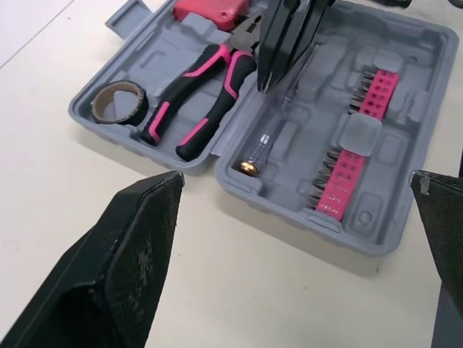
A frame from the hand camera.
In the photo, is the tape roll at (x=103, y=98) further right or further left than the grey plastic tool case at (x=358, y=39)?
1. right
2. left
2

with the grey plastic tool case at (x=358, y=39) as reference, is the tape roll at (x=103, y=98) up or down in the image
1. down
2. up
1

if the fingers only open to 0.016 m, is the tape roll at (x=103, y=98) too wide for them?
1. Yes
2. No
1

